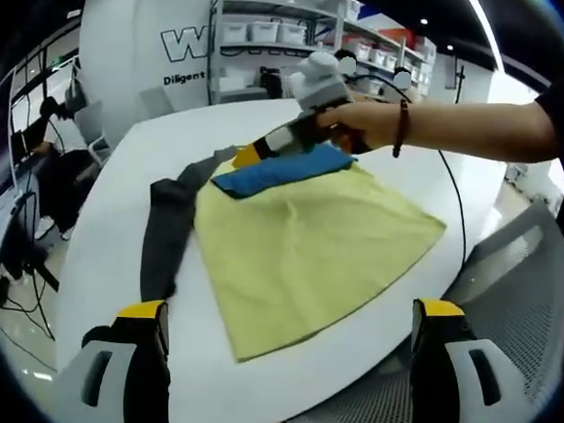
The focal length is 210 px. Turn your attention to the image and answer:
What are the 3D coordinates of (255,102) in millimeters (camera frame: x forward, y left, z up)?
(998, 149, 585)

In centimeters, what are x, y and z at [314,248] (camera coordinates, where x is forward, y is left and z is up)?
(24.9, -4.0, -4.5)

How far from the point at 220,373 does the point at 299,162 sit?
15.08 inches

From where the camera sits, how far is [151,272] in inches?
8.08

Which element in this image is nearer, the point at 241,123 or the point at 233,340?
the point at 233,340

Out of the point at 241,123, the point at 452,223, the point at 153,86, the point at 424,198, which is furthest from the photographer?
the point at 153,86

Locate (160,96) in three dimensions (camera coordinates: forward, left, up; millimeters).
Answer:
(1529, 1194, 1110)

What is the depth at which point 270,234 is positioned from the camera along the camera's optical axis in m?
0.265

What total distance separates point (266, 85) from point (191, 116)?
1542 mm

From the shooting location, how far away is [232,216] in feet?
0.951

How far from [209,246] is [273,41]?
2.300 metres

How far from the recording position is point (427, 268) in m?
0.222

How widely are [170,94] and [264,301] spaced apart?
8.714 feet

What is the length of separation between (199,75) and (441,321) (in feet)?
9.167

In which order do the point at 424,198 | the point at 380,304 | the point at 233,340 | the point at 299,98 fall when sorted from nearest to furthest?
1. the point at 233,340
2. the point at 380,304
3. the point at 299,98
4. the point at 424,198

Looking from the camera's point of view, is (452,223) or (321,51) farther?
(321,51)

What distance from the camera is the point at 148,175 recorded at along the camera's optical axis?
1.258 feet

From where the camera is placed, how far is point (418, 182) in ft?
1.330

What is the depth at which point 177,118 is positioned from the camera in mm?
778

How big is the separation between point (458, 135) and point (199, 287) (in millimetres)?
340

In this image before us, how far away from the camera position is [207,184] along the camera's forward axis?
13.89 inches

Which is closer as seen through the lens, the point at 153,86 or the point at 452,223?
the point at 452,223

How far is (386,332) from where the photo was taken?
164 mm
